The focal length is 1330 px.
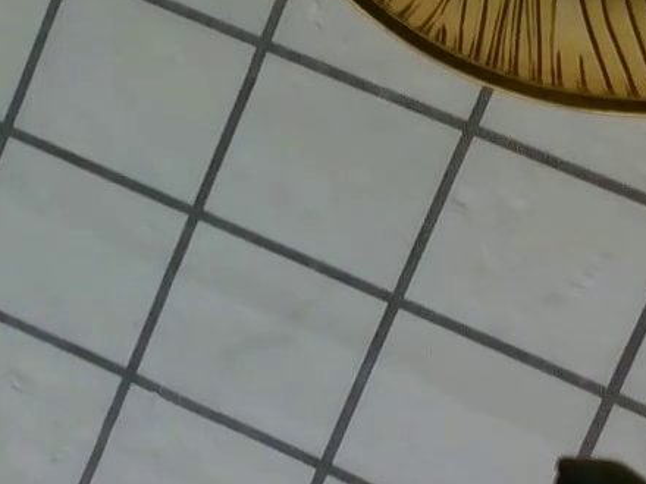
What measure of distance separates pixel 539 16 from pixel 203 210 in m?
0.08

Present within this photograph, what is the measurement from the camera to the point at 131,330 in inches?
11.82

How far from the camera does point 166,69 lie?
29.7 centimetres

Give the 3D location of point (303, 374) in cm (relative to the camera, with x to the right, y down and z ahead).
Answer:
(-0.4, 2.9, 29.6)

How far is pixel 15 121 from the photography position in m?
0.30

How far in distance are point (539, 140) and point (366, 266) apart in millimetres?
46

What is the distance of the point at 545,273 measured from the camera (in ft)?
0.95

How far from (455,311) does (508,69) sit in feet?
0.20

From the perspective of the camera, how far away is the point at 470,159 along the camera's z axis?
290 mm

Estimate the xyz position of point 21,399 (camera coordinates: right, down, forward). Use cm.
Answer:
(-7.0, 3.7, 30.4)

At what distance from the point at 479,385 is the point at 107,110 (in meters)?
0.10

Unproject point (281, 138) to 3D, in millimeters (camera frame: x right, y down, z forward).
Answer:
(-9, -23, 295)

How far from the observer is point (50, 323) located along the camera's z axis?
11.91 inches

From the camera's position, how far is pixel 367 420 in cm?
29.4

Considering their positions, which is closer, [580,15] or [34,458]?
[580,15]

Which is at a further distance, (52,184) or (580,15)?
(52,184)

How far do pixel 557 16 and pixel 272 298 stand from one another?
0.09m

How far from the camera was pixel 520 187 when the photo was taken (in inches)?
11.36

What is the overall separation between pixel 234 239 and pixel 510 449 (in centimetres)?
7.5

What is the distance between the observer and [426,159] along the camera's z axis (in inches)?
11.45
